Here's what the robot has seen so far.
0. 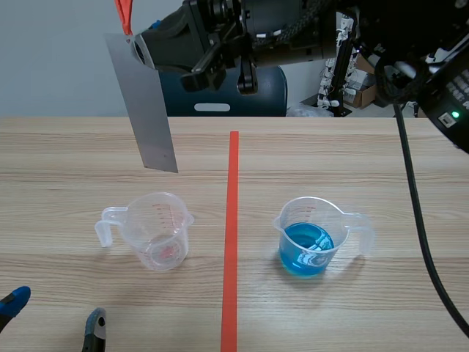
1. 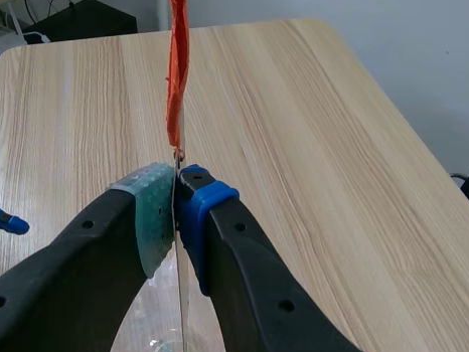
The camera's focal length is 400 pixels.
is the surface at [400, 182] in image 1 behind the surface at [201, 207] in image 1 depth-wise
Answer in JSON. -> {"value": true}
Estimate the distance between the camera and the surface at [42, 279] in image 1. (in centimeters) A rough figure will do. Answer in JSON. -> {"value_cm": 7}
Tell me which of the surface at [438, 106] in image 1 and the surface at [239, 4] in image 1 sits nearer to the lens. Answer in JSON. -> {"value": "surface at [438, 106] in image 1"}
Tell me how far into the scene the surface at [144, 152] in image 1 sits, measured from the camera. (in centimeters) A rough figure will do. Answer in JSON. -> {"value_cm": 52}
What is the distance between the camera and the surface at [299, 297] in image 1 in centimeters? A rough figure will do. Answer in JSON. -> {"value_cm": 7}
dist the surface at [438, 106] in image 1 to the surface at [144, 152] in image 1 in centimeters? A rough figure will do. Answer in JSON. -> {"value_cm": 83}
